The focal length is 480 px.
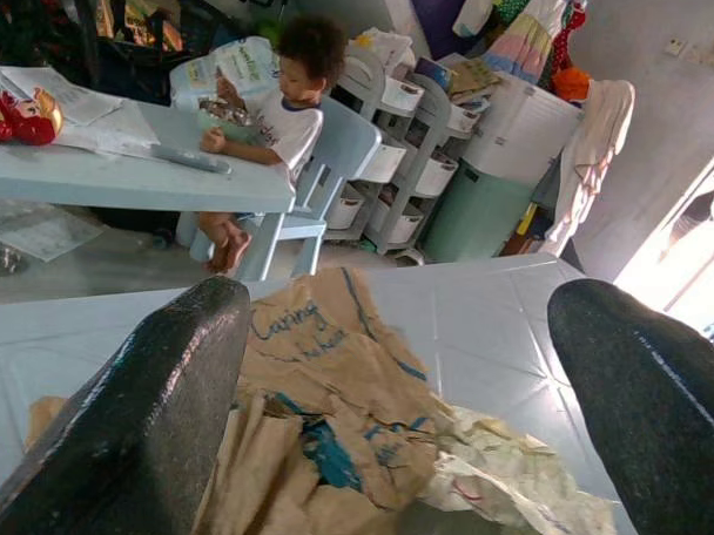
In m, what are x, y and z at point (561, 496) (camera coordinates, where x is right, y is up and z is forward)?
(0.101, -0.113, 0.236)

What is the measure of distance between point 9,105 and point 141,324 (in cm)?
99.6

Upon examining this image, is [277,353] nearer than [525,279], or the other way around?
[277,353]

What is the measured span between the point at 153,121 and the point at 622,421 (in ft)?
4.265

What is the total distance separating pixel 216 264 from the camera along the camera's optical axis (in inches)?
59.02

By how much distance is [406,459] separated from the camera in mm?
206

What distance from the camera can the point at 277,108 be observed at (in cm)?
130.5

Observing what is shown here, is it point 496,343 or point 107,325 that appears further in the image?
point 496,343

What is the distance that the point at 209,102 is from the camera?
1.245 meters

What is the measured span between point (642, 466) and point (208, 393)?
0.227 ft

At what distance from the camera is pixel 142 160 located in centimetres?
100.6

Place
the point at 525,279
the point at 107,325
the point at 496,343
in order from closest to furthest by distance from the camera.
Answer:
the point at 107,325, the point at 496,343, the point at 525,279

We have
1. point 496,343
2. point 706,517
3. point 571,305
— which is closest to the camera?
point 706,517

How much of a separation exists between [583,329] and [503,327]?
1.200ft

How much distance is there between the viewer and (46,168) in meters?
0.850

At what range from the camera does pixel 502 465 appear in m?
0.235

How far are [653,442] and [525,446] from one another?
20.7 cm

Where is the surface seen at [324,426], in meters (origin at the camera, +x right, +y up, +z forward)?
(-0.014, -0.067, 0.203)

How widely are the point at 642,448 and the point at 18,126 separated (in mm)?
1033

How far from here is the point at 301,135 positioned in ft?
4.247

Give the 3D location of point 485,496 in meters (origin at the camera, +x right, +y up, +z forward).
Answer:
(0.053, -0.095, 0.199)

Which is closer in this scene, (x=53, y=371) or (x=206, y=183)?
(x=53, y=371)

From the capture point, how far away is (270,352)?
23.0 cm
